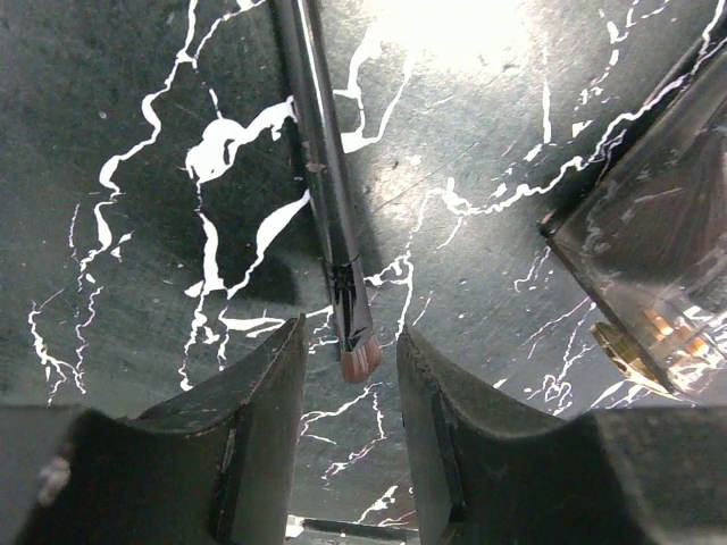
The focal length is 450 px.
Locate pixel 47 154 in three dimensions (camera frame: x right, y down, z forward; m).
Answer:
(-0.081, -0.032, 0.116)

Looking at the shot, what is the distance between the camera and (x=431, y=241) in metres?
0.152

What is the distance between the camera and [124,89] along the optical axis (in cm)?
11.0

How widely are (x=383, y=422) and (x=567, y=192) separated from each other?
0.129m

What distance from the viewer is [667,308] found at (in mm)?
112

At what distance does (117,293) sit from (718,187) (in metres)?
0.178

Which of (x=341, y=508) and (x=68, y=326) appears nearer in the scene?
(x=68, y=326)

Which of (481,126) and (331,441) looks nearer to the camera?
(481,126)

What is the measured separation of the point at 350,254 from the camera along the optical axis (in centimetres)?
14.0

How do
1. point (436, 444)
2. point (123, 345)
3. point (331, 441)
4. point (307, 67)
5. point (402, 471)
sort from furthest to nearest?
point (402, 471) > point (331, 441) > point (123, 345) > point (307, 67) > point (436, 444)

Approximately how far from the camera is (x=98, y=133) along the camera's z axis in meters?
0.115

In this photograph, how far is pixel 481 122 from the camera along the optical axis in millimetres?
130

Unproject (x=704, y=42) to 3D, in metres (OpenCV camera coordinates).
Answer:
(0.100, -0.066, 0.125)

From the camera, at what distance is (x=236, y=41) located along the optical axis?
10.8cm

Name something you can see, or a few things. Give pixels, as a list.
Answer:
- brass knob (627, 354)

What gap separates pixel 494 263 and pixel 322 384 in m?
0.086

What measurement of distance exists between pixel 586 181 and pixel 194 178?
12.5 centimetres

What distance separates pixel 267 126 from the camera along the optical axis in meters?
0.121
